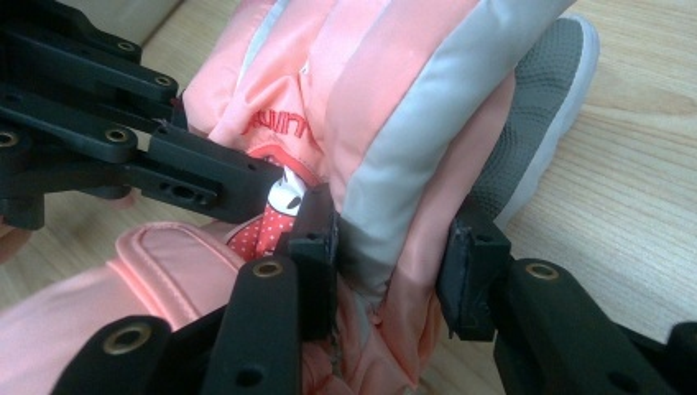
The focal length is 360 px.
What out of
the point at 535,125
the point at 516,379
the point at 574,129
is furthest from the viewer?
the point at 574,129

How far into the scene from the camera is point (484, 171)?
10.3cm

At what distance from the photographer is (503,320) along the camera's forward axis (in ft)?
0.23

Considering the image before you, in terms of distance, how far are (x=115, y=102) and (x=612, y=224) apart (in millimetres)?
171

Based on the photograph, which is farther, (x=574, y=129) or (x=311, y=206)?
(x=574, y=129)

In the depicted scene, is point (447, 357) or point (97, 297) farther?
point (447, 357)

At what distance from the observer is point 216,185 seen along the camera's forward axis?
9.2 centimetres

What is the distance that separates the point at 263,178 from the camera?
0.09 metres

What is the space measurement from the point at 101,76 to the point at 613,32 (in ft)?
0.64

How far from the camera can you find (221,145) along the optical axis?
92 millimetres

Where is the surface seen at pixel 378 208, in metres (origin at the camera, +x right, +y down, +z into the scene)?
(0.007, 0.002, 0.076)

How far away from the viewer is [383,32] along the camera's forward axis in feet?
0.22

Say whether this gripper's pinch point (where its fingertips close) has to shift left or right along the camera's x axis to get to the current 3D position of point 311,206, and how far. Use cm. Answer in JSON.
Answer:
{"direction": "left", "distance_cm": 1.7}

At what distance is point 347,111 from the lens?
73 millimetres

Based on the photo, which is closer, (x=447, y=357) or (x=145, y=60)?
(x=447, y=357)

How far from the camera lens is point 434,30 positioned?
0.200ft

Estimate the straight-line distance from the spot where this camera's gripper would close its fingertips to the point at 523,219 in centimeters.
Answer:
6.4

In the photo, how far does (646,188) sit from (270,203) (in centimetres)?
13.4

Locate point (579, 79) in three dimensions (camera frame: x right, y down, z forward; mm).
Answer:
(78, -40, 120)

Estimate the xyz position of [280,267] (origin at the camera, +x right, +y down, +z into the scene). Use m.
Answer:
(-0.013, 0.013, 0.066)

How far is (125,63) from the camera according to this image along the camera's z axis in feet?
0.35

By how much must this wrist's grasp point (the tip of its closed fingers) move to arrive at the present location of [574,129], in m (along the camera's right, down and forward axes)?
(0.083, -0.034, 0.031)

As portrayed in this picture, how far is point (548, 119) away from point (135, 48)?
0.14 metres

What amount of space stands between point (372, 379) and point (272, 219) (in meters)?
0.05

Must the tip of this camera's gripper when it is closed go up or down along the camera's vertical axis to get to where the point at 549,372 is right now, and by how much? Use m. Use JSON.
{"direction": "down", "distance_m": 0.019}

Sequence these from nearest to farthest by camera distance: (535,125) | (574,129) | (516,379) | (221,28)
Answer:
(516,379), (535,125), (574,129), (221,28)
